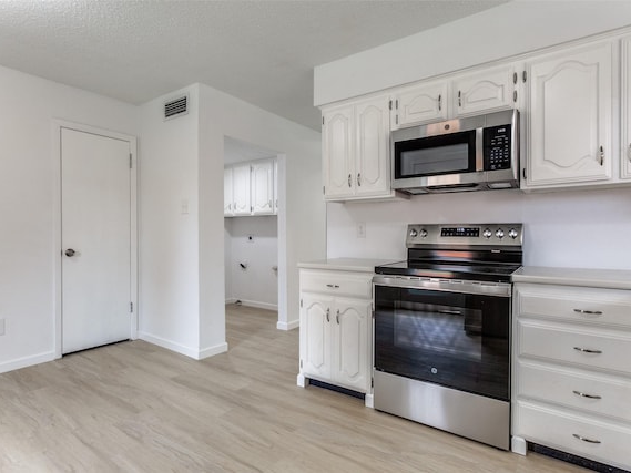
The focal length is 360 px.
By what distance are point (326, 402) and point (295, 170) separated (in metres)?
2.74

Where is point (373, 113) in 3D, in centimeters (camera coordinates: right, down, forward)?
(42, -90, 264)

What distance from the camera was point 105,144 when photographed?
3.59 m

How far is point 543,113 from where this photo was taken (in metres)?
2.03

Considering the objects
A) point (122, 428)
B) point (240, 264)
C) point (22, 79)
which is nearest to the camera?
point (122, 428)

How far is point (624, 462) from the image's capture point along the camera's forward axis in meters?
1.66

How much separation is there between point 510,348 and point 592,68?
1.53 metres

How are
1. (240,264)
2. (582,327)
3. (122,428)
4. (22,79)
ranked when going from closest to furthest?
(582,327), (122,428), (22,79), (240,264)

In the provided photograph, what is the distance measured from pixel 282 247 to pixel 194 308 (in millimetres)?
1335

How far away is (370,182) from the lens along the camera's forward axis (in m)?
2.65

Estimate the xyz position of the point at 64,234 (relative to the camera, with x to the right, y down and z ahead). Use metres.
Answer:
(-2.30, -0.02, 3.30)

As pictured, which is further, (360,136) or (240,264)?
(240,264)

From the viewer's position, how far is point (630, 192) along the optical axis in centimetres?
204

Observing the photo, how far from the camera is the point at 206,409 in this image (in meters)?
2.32

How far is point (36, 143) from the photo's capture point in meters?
3.13

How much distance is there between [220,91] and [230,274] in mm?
3216

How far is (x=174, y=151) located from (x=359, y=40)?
1.99 metres

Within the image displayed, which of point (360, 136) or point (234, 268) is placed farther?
point (234, 268)

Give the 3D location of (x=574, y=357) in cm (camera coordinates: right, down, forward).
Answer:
(125, 58, 176)

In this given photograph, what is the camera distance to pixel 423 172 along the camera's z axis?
2.38m

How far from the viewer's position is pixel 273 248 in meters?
5.39

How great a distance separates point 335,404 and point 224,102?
111 inches

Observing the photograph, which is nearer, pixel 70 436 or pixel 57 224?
pixel 70 436
